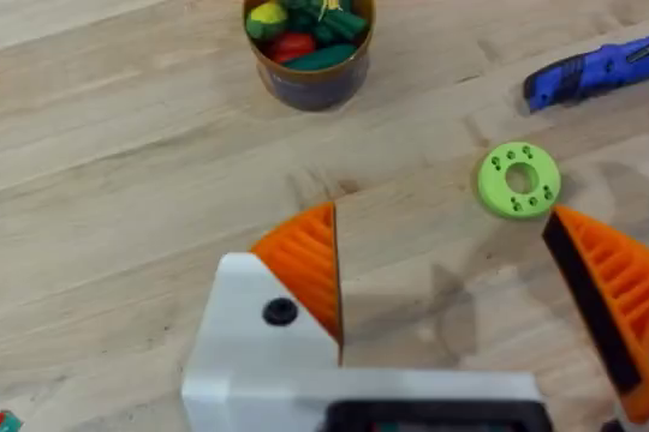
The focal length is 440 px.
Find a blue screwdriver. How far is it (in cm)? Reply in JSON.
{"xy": [608, 70], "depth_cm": 50.8}
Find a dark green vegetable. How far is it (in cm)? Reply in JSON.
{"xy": [322, 55], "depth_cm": 48.7}
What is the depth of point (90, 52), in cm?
55.3
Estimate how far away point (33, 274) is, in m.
0.483
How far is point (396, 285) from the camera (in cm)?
48.6
